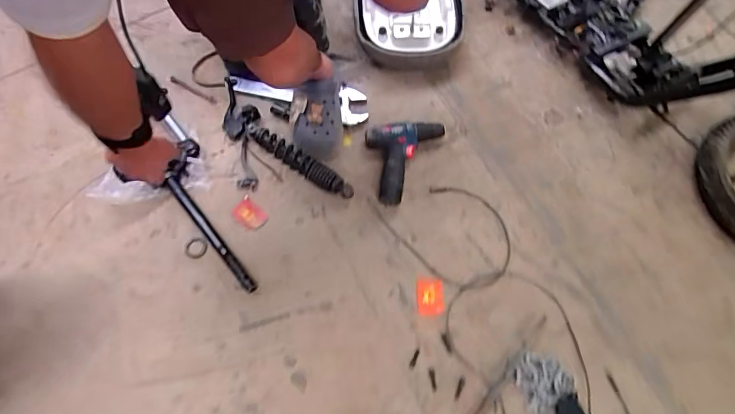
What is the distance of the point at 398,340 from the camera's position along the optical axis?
2.798ft

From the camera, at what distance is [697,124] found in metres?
0.980

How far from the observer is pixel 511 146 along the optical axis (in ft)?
3.298

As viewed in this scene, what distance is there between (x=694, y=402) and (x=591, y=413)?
0.192 metres

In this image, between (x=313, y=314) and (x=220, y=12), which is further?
(x=313, y=314)

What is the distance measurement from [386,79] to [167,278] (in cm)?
65.4

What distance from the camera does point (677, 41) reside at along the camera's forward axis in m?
1.062

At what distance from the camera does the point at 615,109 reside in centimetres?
102.6

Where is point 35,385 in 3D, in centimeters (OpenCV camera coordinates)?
(-59.9, 32.2, 85.6)

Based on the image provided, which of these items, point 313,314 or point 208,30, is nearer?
point 208,30

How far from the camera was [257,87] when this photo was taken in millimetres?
1081

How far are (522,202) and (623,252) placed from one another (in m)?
0.222

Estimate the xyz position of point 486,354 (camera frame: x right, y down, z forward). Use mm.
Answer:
(224, 275, 840)

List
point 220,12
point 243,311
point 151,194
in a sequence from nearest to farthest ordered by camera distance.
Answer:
1. point 220,12
2. point 243,311
3. point 151,194

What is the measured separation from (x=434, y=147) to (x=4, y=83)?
106.2 cm

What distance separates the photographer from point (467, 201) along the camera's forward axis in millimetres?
961

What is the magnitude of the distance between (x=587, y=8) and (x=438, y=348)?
875 mm

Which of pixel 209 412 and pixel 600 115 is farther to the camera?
pixel 600 115

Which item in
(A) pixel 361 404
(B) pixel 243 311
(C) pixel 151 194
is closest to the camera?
(A) pixel 361 404

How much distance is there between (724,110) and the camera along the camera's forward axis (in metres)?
0.970

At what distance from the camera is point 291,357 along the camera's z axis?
2.794 feet

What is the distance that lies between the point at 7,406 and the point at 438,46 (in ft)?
3.673

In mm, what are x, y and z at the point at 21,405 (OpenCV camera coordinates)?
(-615, 353, 846)
